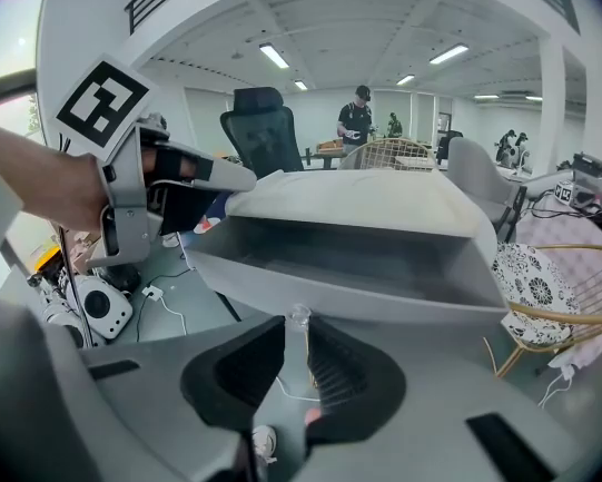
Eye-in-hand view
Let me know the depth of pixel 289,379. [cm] Approximately 61.3 cm.
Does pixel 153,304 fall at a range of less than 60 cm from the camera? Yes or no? No.
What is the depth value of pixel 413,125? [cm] Approximately 468.0 cm.
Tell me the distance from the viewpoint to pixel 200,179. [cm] Approximately 13.0 cm.
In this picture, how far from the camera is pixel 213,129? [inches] Approximately 123.9 in.
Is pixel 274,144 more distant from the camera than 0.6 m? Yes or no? Yes.
